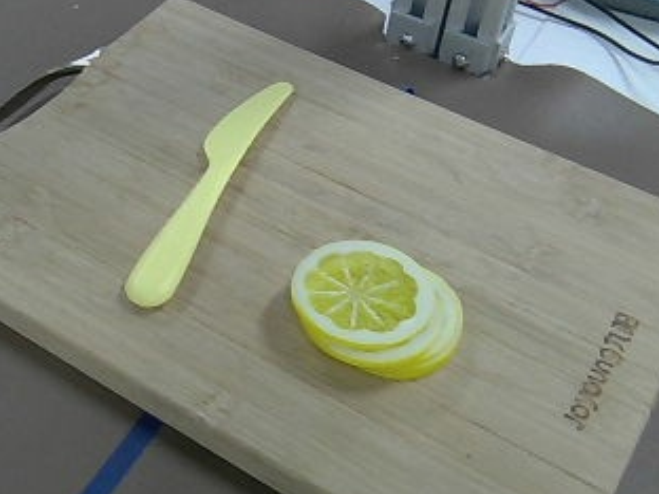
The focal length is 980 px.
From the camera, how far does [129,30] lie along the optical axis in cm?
55.2

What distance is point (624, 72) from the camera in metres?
0.779

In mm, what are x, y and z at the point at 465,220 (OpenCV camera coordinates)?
(64, -12, 476)

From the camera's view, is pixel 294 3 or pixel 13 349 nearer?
pixel 13 349

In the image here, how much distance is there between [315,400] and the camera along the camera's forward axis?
39.5 cm

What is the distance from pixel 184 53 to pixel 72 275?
17.3 centimetres

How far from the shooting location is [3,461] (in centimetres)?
37.4

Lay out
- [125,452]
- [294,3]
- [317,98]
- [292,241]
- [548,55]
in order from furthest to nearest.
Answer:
[548,55] → [294,3] → [317,98] → [292,241] → [125,452]

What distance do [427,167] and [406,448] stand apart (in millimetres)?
165

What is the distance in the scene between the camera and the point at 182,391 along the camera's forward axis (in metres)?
0.388

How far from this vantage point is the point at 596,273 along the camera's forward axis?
46.2 centimetres

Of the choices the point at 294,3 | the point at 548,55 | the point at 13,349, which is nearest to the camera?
the point at 13,349

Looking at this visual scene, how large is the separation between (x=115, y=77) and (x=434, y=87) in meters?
0.178

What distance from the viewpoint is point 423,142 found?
51.2 centimetres

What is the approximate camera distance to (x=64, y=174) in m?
0.466

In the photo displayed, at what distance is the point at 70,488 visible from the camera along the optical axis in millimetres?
370

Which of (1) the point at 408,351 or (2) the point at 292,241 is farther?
(2) the point at 292,241

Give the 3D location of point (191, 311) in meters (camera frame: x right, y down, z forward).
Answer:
(-0.059, 0.028, 0.417)

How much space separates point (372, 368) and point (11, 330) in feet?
0.524

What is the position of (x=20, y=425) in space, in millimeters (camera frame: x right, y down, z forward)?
(-126, 73, 386)

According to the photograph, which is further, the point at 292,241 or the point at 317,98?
the point at 317,98

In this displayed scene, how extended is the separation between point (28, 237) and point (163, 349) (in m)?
0.090

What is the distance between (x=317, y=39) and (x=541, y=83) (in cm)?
13.0
